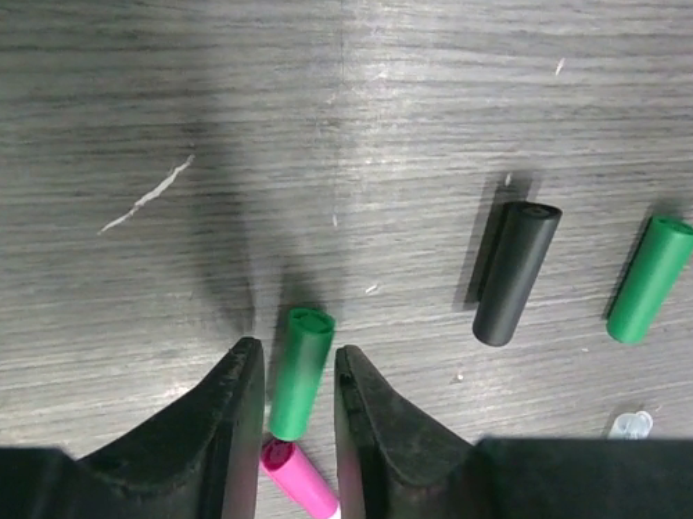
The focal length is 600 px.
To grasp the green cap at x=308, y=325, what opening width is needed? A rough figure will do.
around 0.01 m
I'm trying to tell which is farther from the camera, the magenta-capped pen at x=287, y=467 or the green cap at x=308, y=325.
the magenta-capped pen
